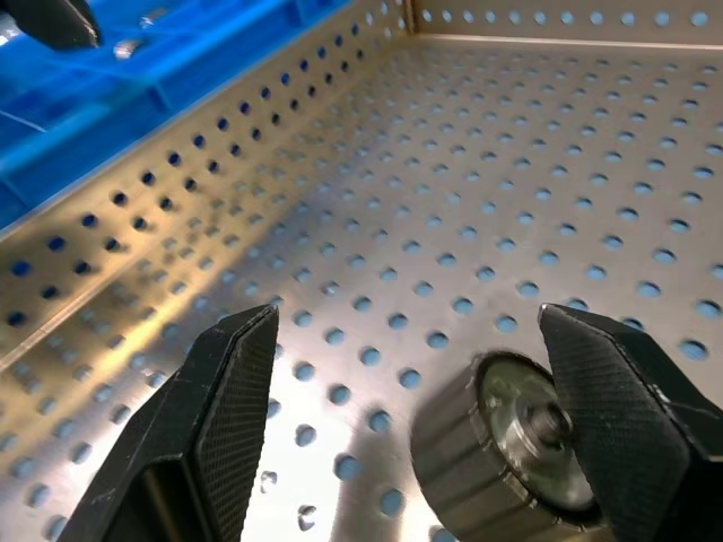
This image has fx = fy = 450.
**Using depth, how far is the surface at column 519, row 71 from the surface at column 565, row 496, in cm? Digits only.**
23.6

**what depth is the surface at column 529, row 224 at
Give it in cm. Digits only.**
17.5

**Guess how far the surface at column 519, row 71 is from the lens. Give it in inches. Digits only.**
9.9

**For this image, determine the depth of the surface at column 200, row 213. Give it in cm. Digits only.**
22.1

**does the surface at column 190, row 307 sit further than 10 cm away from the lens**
Yep

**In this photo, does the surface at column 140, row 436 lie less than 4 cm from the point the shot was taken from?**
Nope

